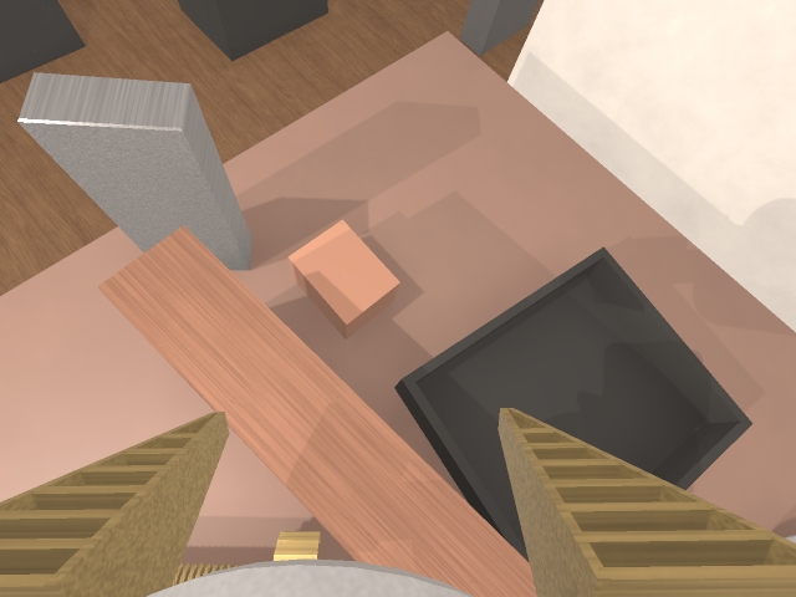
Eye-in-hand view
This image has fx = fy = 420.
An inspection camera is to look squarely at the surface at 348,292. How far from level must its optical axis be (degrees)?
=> 90
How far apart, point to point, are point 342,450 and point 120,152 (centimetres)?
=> 15
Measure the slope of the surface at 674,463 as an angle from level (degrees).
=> 90
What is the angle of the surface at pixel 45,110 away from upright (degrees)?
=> 90
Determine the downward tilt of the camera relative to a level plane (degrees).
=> 68
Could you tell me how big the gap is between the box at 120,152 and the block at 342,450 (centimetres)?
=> 3
